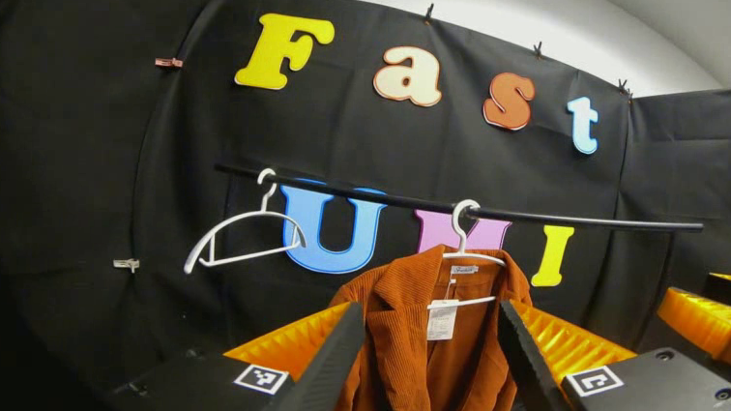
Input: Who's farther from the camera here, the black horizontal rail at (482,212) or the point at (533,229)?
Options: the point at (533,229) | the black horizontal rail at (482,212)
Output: the point at (533,229)
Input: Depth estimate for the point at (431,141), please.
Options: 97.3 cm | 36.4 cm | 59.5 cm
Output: 97.3 cm
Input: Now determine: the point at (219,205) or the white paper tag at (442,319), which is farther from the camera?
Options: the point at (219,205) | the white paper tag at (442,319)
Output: the point at (219,205)
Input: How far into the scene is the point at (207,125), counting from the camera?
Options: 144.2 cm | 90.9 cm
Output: 90.9 cm
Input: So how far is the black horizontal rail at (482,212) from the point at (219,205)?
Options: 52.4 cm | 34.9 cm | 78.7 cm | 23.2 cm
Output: 78.7 cm
